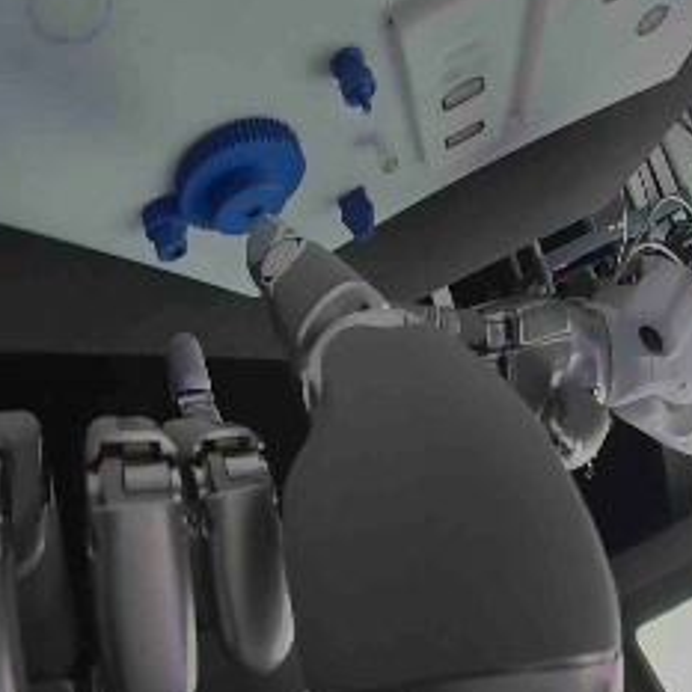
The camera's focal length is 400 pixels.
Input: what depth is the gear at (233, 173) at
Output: 6.3 in
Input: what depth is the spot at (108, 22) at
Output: 3.4 in
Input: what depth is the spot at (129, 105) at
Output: 4.5 in
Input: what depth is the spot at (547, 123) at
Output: 9.9 in
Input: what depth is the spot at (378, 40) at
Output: 5.6 in
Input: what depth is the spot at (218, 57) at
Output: 4.6 in
